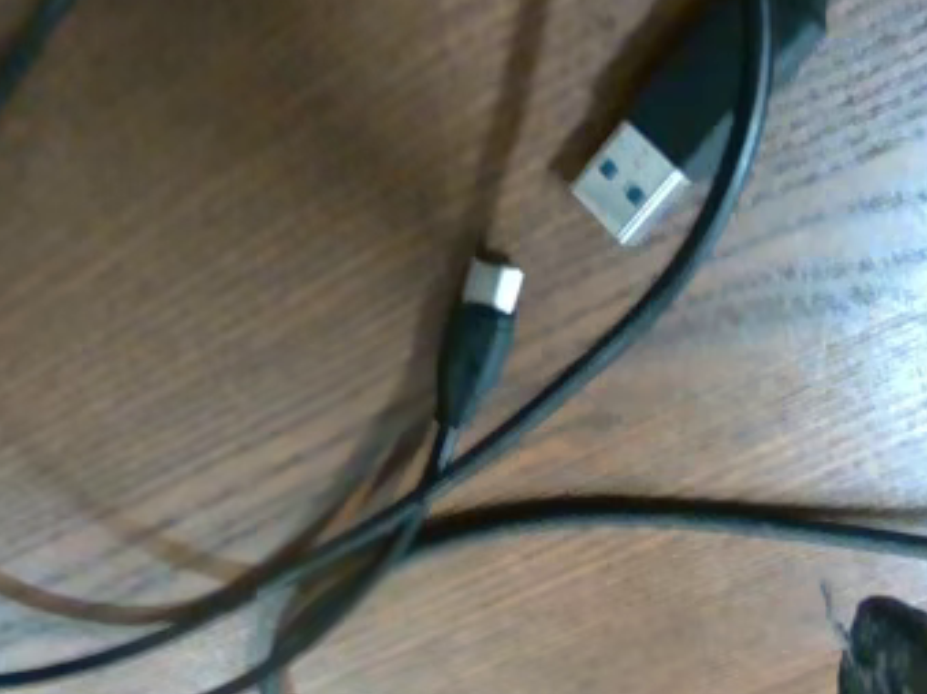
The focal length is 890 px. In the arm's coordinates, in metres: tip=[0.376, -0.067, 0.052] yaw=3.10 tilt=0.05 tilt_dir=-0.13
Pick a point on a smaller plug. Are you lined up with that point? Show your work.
Smaller plug: at (482, 315)
Going straight down, the gripper lands at: (442, 383)
Offset right in the image ≈ 0.007 m
Offset up in the image ≈ 0.011 m
Image right, in the arm's axes = (cos(yaw), sin(yaw)) = (cos(3.10), sin(3.10)) = (-0.999, 0.042)
Image up, in the arm's axes = (-sin(yaw), cos(yaw)) = (-0.042, -0.999)
Move = offset right * image right + offset up * image up = 0.007 * (-0.999, 0.042) + 0.011 * (-0.042, -0.999) = (-0.007, -0.011) m
Target = tip + move = (0.376, -0.067) + (-0.007, -0.011) = (0.369, -0.078) m
Distance to move = sqrt((-0.007)^2 + (-0.011)^2) = 0.013 m
Lined up (within 0.02 m)? 0.013 < 0.02, so yes
